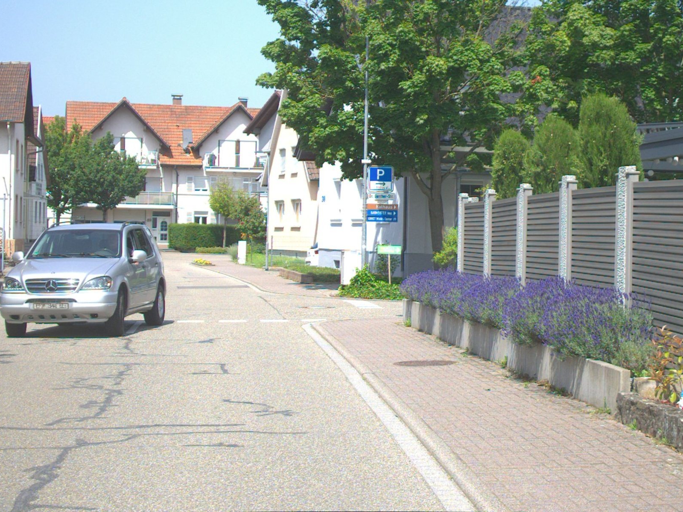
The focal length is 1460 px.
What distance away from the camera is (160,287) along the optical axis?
79.1 feet

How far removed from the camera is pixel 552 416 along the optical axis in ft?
40.3

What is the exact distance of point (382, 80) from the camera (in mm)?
41186

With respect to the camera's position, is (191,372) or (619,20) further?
(619,20)

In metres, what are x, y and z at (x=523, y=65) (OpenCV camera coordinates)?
(5.09, -5.32, 40.97)

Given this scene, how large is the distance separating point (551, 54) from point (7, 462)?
28.6 meters

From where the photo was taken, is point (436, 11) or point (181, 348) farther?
point (436, 11)

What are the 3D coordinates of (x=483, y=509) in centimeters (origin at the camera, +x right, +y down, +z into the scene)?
(81, 143, 829)

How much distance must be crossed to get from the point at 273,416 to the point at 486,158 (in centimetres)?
2768

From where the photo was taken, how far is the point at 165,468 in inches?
389

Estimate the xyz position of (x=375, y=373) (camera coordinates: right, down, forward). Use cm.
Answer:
(38, 131, 1634)

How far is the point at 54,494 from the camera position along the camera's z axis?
29.0ft

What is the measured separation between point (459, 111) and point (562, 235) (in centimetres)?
1872

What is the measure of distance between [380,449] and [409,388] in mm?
4157

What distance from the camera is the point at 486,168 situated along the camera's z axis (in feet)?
131

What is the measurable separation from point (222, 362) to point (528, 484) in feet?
30.1

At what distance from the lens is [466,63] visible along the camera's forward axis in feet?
113

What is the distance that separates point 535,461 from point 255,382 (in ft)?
20.9

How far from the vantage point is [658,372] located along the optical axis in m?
12.1

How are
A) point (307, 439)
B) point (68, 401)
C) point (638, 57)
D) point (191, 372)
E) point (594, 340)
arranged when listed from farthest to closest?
1. point (638, 57)
2. point (191, 372)
3. point (68, 401)
4. point (594, 340)
5. point (307, 439)

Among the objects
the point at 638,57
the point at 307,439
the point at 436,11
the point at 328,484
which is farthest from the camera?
the point at 638,57

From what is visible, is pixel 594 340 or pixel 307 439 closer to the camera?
pixel 307 439

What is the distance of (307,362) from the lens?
18253 millimetres
